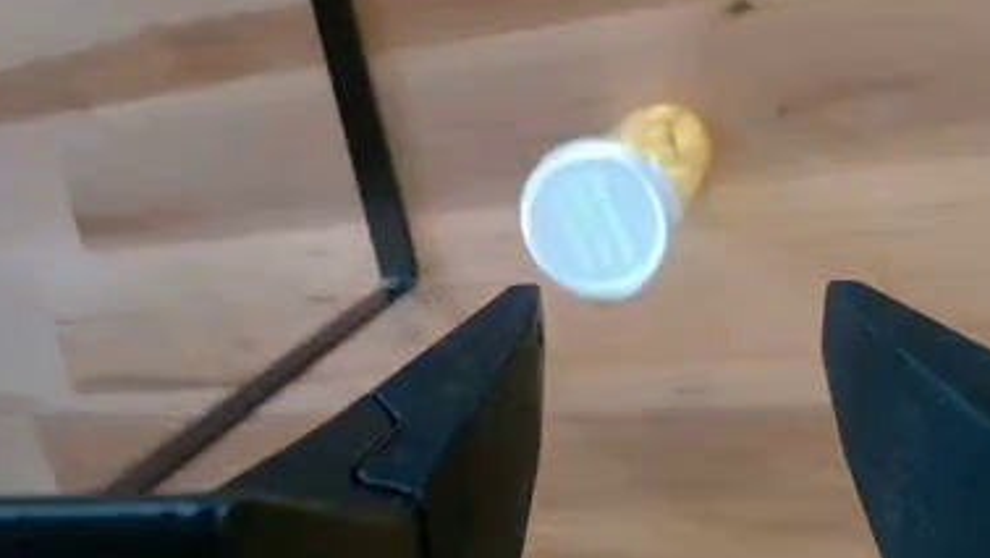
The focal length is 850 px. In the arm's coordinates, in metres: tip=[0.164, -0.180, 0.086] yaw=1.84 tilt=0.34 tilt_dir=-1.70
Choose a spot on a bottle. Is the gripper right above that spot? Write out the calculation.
Bottle: pixel (601, 218)
Spot straight below the gripper: (792, 160)
Gap right in the image ≈ -0.024 m
Gap up in the image ≈ 0.002 m
Image right, in the arm's axes = (cos(yaw), sin(yaw)) = (cos(1.84), sin(1.84)) = (-0.266, 0.964)
Image up, in the arm's axes = (-sin(yaw), cos(yaw)) = (-0.964, -0.266)
Move = gap right × image right + gap up × image up = -0.024 × (-0.266, 0.964) + 0.002 × (-0.964, -0.266) = (0.004, -0.024) m
Target = tip + move = (0.164, -0.180) + (0.004, -0.024) = (0.168, -0.204) m
Length of the move = √(0.004² + (-0.024)²) = 0.024 m
Lined up (within 0.02 m)? 0.024 ≥ 0.02, so no
